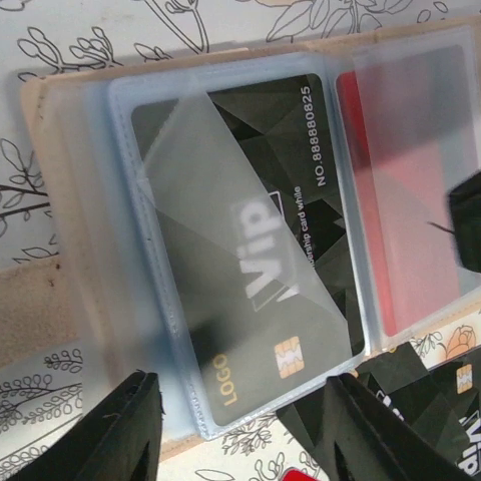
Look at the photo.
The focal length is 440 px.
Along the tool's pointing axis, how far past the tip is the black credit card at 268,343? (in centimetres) 2.6
